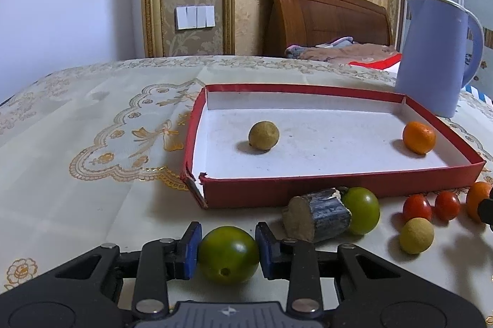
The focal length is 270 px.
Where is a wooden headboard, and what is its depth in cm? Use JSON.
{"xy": [323, 18], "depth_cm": 131.6}
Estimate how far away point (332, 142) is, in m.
0.281
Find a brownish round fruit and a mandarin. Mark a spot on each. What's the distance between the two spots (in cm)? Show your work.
Brownish round fruit: at (263, 136), depth ≈ 25.4 cm
Mandarin: at (419, 137), depth ≈ 25.1 cm
Offset in the image plane ≈ 18.9 cm
Depth offset = 25.4 − 25.1 = 0.3 cm
Straight-line distance = √(offset in the image plane² + depth offset²) = √(18.9² + 0.3²) = 18.9 cm
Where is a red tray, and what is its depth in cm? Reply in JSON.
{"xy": [336, 182], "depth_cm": 18.0}
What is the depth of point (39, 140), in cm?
29.0
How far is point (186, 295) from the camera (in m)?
0.138
